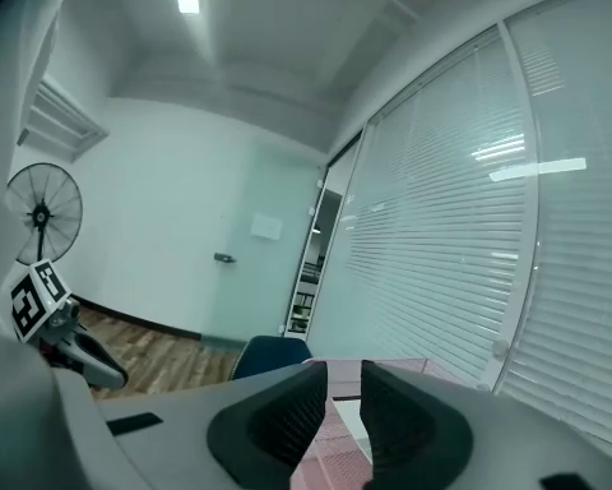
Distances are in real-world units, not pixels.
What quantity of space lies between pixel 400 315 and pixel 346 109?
8.837 ft

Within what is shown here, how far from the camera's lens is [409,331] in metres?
0.487

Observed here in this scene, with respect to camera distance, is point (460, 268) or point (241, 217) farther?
point (241, 217)

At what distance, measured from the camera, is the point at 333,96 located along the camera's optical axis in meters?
2.460

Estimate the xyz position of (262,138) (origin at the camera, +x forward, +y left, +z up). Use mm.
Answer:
(2184, 552, 1262)

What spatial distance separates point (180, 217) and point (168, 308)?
38.63 inches

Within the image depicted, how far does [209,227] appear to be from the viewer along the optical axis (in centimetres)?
202.2

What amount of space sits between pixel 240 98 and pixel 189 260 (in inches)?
81.10

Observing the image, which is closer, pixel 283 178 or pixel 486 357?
pixel 486 357

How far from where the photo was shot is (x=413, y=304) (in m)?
0.511

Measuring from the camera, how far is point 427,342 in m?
0.413

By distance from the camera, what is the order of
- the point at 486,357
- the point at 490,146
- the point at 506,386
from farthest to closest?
the point at 490,146 > the point at 486,357 > the point at 506,386

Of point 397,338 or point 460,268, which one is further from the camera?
point 397,338

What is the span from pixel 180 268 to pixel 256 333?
43.41 inches

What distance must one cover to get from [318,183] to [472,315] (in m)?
2.195

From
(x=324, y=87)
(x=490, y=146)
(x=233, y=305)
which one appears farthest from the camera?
(x=324, y=87)

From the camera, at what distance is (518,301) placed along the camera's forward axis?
218 millimetres

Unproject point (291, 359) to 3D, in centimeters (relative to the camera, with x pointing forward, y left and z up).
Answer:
(87.9, 9.1, -56.9)

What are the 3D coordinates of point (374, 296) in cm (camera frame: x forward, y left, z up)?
(71.4, -27.0, -20.7)

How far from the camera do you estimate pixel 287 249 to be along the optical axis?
2.187 m

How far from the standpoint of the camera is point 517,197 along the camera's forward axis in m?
0.278

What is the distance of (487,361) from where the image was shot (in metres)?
0.239

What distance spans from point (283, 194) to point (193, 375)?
6.613ft
